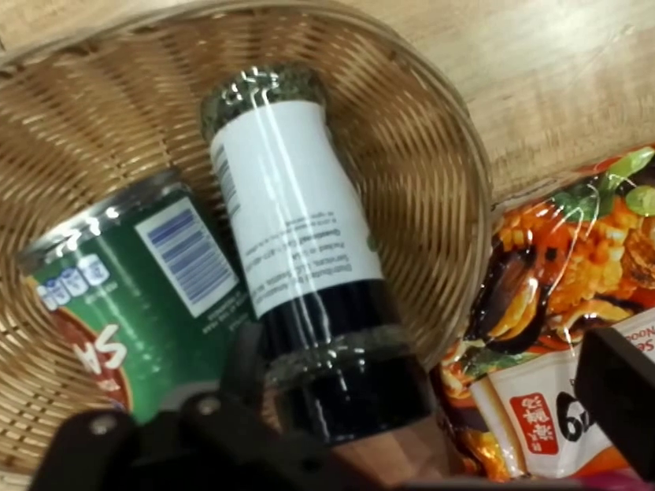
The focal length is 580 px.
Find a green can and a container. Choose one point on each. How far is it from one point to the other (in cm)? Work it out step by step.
Green can: pixel (131, 276), depth ≈ 18.0 cm
Container: pixel (345, 376), depth ≈ 16.6 cm
Gap across the image ≈ 7.2 cm
Depth gap = 18.0 − 16.6 = 1.4 cm
Total distance = √(gap across the image² + depth gap²) = √(7.2² + 1.4²) = 7.3 cm
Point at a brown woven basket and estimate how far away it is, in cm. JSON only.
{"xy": [68, 119], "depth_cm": 20.9}
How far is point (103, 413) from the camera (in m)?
0.108
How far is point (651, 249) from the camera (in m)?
0.222
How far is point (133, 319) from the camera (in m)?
0.179
